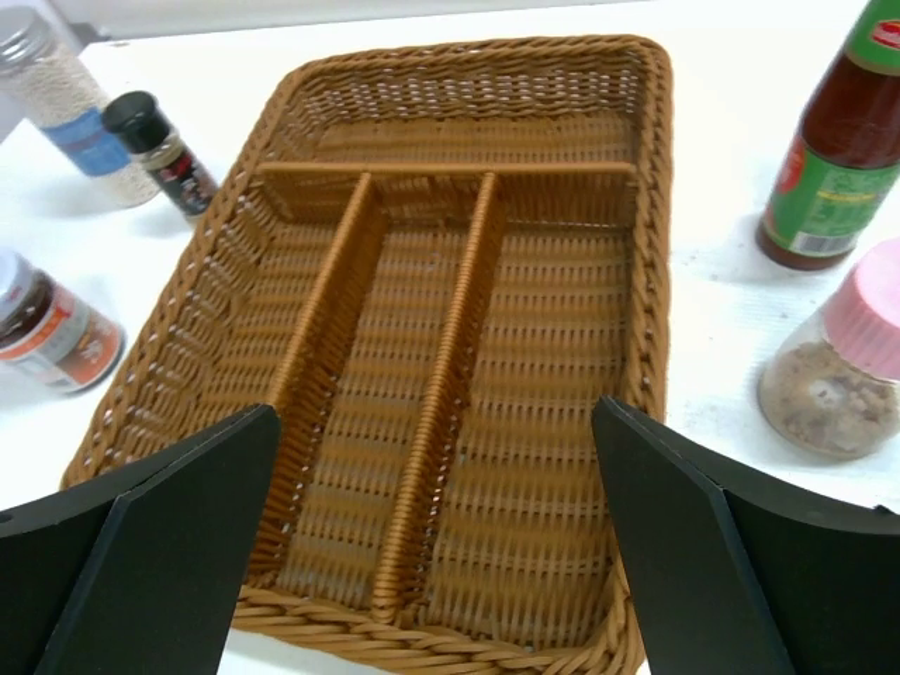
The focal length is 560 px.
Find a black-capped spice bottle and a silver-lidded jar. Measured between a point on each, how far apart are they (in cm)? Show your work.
Black-capped spice bottle: pixel (135, 120), depth ~ 37.5 cm
Silver-lidded jar: pixel (42, 73), depth ~ 39.3 cm
Offset in the image plane ~ 8.8 cm
Depth offset = 39.3 - 37.5 = 1.8 cm
Total distance = sqrt(offset in the image plane**2 + depth offset**2) = sqrt(8.8**2 + 1.8**2) = 9.0 cm
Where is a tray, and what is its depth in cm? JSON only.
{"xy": [423, 270], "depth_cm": 37.6}
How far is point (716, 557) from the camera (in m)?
0.079
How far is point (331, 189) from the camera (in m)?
0.383
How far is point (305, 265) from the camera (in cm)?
40.2
